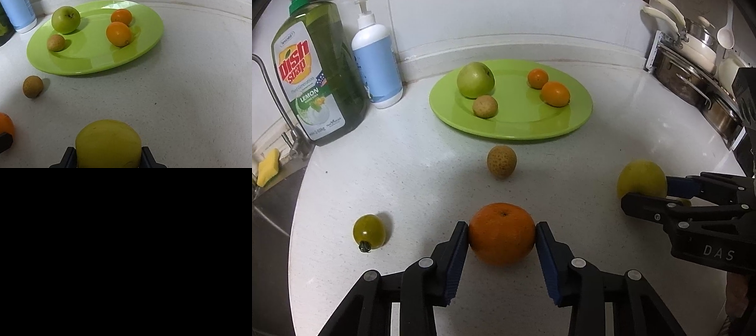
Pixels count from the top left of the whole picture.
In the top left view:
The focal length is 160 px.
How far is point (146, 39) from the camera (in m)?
0.192
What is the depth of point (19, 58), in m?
0.251
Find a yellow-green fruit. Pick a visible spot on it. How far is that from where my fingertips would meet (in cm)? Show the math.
Where the fingertips would meet: pixel (108, 151), depth ≈ 12.9 cm
Yellow-green fruit: pixel (108, 155), depth ≈ 9.6 cm
Ahead = object depth − fingertip depth = 9.6 − 12.9 = -3.3 cm
Right of the fingertips ≈ 0.0 cm
Down from the fingertips ≈ -0.7 cm
Straight-line distance = √(ahead² + right² + down²) = √((-3.3)² + 0.0² + (-0.7)²) = 3.4 cm
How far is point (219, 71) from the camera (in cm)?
17.1
